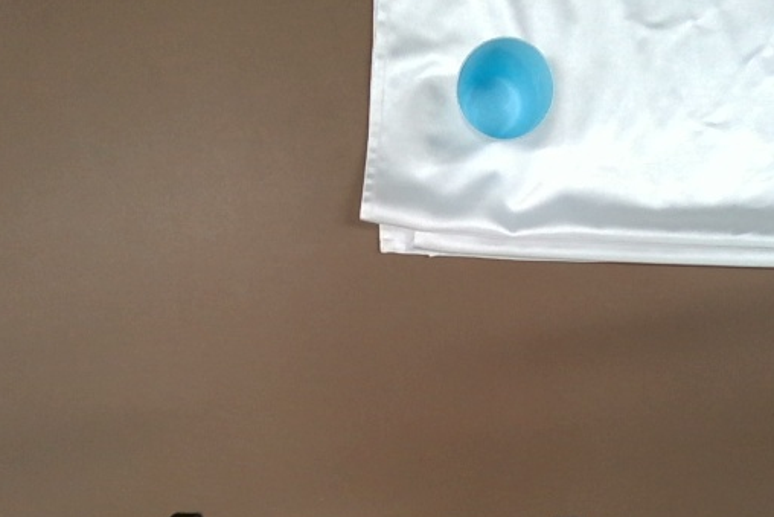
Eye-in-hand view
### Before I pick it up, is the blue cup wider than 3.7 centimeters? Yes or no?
Yes.

